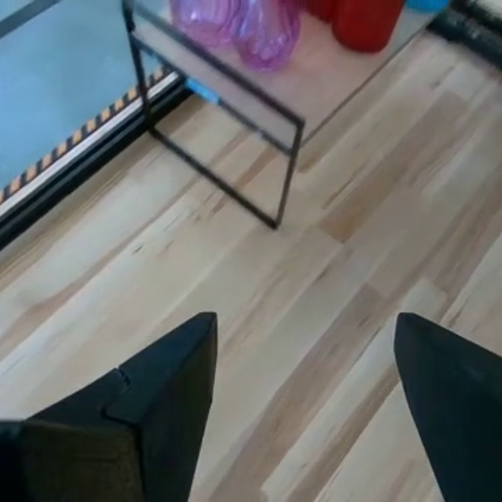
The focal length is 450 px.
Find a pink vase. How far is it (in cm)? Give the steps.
Location: (267, 35)
Endpoints: (238, 33), (297, 36)
Size in the image = √((297 − 238)² + (36 − 33)²) = 59 px
Real size ≈ 5.3 cm
Depth = focal length × real size / size in the image = 450 × 5.3 / 59 = 40.4 cm
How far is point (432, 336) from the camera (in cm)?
9.0
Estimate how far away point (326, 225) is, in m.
0.525
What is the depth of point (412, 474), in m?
0.427
